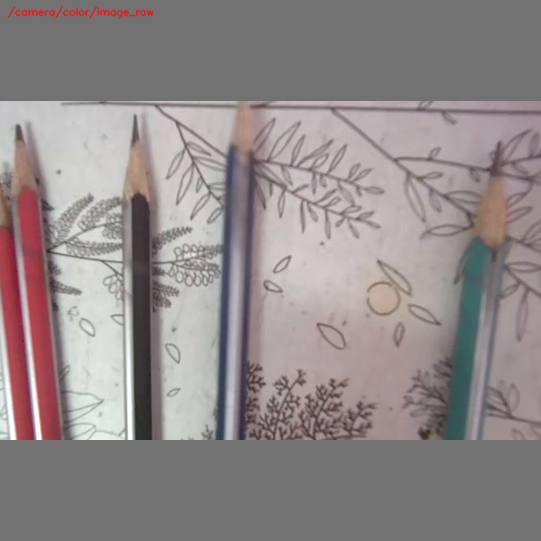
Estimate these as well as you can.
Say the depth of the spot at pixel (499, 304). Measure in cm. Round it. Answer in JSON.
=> {"answer_cm": 9}
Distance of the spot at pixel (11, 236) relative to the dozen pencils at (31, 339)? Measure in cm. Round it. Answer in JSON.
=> {"answer_cm": 3}
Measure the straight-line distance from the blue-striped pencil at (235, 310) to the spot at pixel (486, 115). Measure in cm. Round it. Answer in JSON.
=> {"answer_cm": 7}
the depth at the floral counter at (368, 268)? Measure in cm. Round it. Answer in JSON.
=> {"answer_cm": 9}
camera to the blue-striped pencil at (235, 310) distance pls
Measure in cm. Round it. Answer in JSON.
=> {"answer_cm": 9}
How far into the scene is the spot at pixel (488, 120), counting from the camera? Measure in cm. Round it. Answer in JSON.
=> {"answer_cm": 9}
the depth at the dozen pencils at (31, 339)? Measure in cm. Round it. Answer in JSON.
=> {"answer_cm": 9}
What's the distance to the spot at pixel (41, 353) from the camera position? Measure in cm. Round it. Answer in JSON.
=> {"answer_cm": 9}
